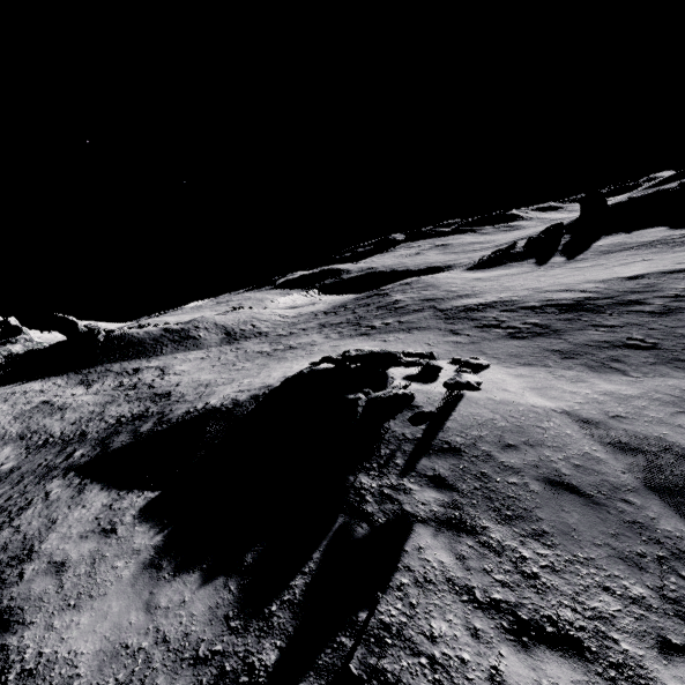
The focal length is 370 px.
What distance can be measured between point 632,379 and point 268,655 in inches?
440

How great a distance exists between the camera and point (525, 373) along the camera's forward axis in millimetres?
11997

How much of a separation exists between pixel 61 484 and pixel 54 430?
31.0 feet

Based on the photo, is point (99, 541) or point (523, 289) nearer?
point (99, 541)

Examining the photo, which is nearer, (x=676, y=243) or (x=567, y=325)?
(x=567, y=325)

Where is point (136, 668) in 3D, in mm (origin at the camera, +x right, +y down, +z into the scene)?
(-2972, 4722, 5416)

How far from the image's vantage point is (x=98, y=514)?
9.48 metres

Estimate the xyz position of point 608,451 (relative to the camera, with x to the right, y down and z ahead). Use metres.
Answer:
(5.84, 2.39, 7.95)

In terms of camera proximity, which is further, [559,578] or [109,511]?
[109,511]

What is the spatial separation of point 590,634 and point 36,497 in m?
14.3

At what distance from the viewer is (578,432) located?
338 inches

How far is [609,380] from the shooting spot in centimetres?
1051

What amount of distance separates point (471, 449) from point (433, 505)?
6.35ft

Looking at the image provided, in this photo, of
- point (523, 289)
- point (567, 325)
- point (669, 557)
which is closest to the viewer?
point (669, 557)

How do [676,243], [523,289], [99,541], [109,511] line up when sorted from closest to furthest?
[99,541], [109,511], [523,289], [676,243]

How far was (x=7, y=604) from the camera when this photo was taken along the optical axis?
7.22 meters

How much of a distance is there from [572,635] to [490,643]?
1130mm

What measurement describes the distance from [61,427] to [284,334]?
15854 millimetres

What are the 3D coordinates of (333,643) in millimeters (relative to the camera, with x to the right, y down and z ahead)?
(-119, 4058, 4957)

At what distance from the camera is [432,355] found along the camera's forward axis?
48.0ft

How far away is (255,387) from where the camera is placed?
14960 mm

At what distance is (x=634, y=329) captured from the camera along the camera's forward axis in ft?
43.2

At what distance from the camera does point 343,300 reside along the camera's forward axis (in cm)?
4272
